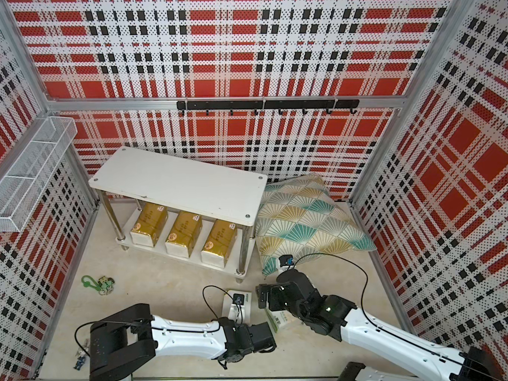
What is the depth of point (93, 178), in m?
0.82
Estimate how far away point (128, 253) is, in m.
1.08
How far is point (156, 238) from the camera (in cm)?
99.2
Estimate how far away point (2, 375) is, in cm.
73.3
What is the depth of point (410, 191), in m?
0.93
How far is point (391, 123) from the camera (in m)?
0.98
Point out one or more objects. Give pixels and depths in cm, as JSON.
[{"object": "white wire mesh basket", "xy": [8, 209], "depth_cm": 69.4}, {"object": "green gold patterned cushion", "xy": [299, 217], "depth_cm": 95.3}, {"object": "white two-tier shelf", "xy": [203, 215], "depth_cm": 74.1}, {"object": "green figure keychain", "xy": [104, 285], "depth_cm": 95.4}]
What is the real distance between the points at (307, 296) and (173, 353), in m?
0.31
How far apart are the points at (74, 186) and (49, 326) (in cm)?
54.0
